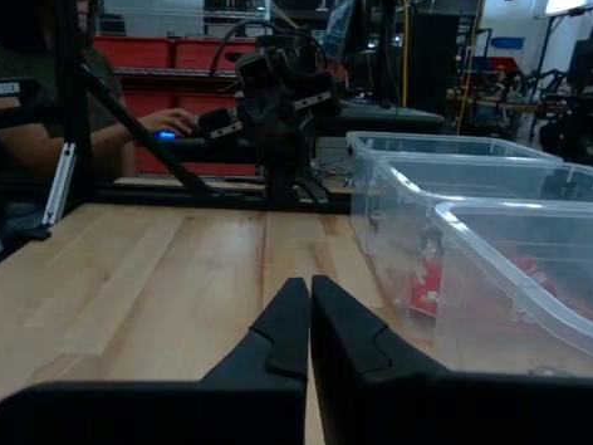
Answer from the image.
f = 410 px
Which one is less deep in the scene, the spot at [93, 352] or the spot at [308, 45]? Answer in a sentence.
Of the spot at [93, 352] and the spot at [308, 45], the camera is closer to the spot at [93, 352].
Which one is less deep in the scene, the spot at [158, 342] or the spot at [277, 57]? Answer in a sentence.
Of the spot at [158, 342] and the spot at [277, 57], the camera is closer to the spot at [158, 342].
Which one is less deep in the scene, the spot at [200, 278] or the spot at [447, 294]? Answer in a sentence.
Of the spot at [200, 278] and the spot at [447, 294], the camera is closer to the spot at [447, 294].
the depth at the spot at [445, 58]? Use centimetres. No need to be exact. Answer in a sentence.
Along the camera's viewing axis, the spot at [445, 58] is 354 centimeters out.
